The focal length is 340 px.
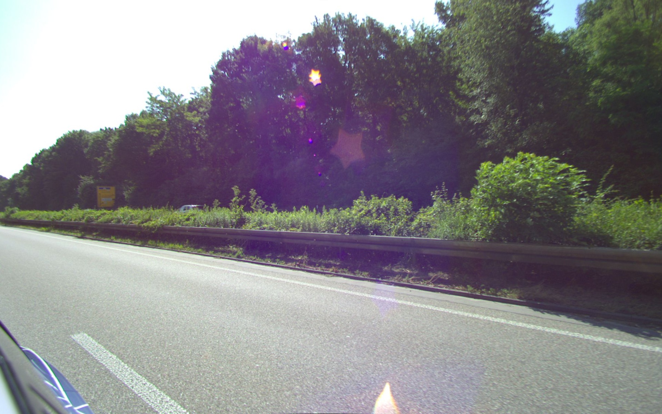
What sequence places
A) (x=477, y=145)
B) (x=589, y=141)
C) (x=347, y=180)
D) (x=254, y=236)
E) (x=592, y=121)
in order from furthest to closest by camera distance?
(x=347, y=180)
(x=477, y=145)
(x=589, y=141)
(x=592, y=121)
(x=254, y=236)

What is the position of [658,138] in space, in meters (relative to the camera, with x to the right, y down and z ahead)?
(16.62, -3.25, 17.20)

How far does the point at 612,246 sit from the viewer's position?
5.01m

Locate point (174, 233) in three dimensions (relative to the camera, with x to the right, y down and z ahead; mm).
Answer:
(-5996, 1049, 13654)

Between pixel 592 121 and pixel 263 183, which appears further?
pixel 263 183

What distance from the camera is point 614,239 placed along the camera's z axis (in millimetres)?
5047

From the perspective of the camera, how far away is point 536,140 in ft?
64.0

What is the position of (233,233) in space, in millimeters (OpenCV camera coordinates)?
(-2915, 854, 10862)

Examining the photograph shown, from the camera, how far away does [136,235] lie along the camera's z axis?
671 inches

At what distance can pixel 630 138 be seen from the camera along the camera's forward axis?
56.4ft

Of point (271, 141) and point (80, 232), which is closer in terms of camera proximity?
point (80, 232)

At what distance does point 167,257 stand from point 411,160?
18.7 meters

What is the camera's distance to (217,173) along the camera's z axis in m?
47.9

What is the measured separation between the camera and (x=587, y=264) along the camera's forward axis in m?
5.02

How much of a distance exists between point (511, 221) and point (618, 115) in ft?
55.2

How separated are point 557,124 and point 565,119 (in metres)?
1.39

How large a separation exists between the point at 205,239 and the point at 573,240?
439 inches

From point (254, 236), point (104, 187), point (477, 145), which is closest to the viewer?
point (254, 236)

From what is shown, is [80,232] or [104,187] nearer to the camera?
[80,232]

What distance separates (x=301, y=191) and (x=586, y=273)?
28.2m

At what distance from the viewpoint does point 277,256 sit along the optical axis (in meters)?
9.60

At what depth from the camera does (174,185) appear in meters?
55.3

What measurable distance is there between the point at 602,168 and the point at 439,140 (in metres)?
9.31
